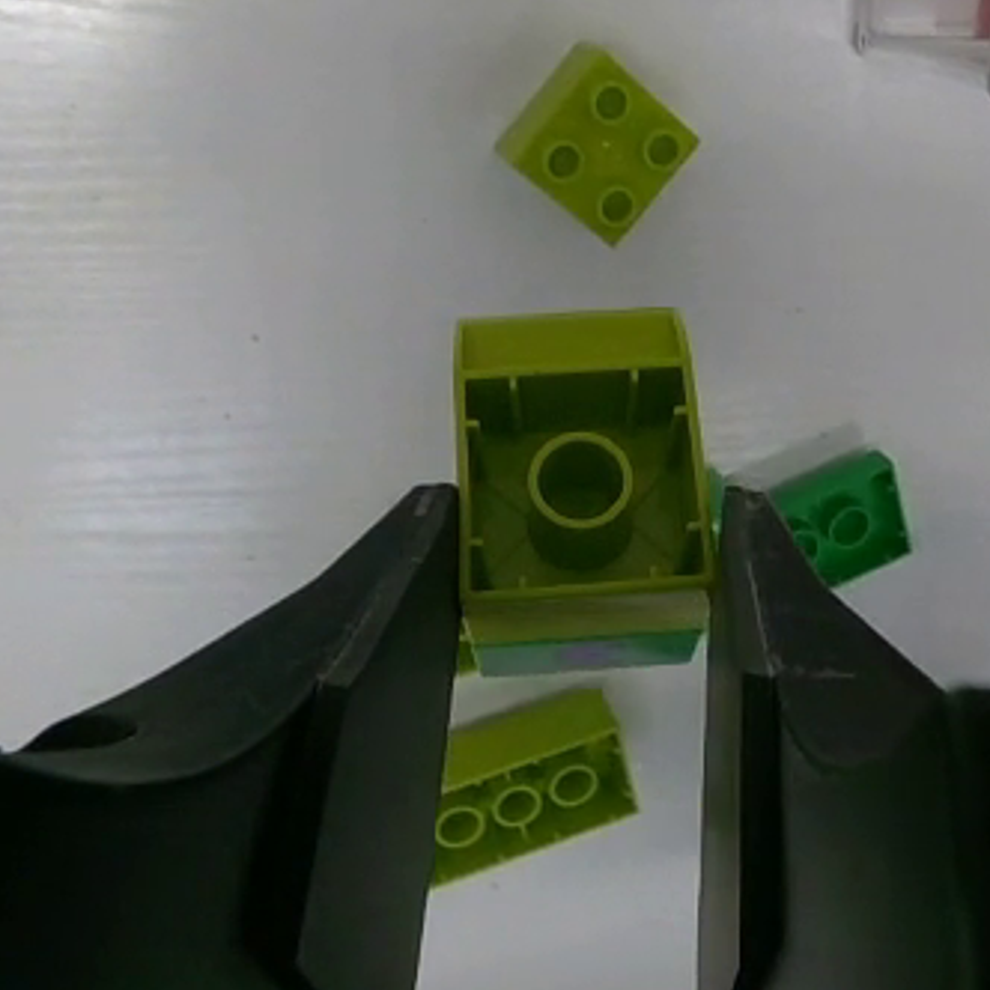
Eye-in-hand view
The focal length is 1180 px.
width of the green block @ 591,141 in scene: 0.03 m
